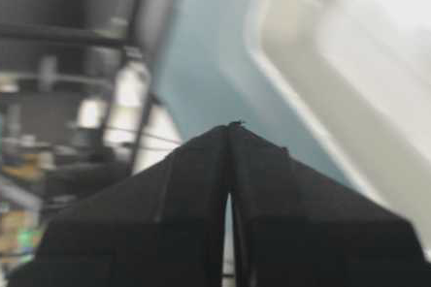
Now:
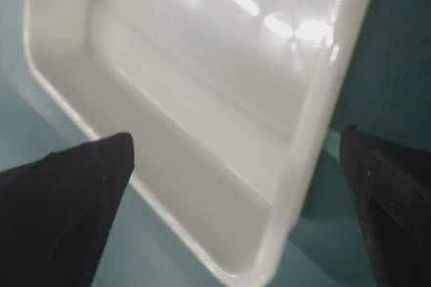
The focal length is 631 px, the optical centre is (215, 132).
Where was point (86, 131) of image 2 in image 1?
[302, 110]
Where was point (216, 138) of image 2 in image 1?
[428, 135]
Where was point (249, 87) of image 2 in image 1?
out of view
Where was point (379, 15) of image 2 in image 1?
out of view
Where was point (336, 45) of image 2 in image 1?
out of view
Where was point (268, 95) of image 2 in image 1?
out of view
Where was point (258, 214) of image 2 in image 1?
out of view
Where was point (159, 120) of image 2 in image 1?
[370, 112]
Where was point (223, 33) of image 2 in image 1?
out of view
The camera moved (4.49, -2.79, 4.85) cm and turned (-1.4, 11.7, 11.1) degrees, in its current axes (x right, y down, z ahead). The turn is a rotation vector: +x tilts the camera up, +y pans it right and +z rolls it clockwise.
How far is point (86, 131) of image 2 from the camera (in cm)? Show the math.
Match in image 1: (302, 110)
Lens distortion: small
Without the rotation = (302, 110) rotated by (1.4, -11.7, -11.1) degrees = (166, 91)
Disparity in x = 166 - 86 = 80 px
Pixels from centre = 166 - 215 = -49 px
Depth = (focal length * move right - pixels from centre * move ahead) / disparity = (631 * 4.49 - (-49) * 4.85) / 80 = (2833.19 - (-237.65)) / 80 = 3070.84 / 80 = 38.4 cm
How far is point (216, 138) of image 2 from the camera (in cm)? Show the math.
Match in image 1: (428, 135)
Lens distortion: small
Without the rotation = (428, 135) rotated by (1.4, -11.7, -11.1) degrees = (288, 93)
Disparity in x = 288 - 216 = 72 px
Pixels from centre = 288 - 215 = 73 px
Depth = (focal length * move right - pixels from centre * move ahead) / disparity = (631 * 4.49 - 73 * 4.85) / 72 = (2833.19 - 354.05) / 72 = 2479.14 / 72 = 34.4 cm
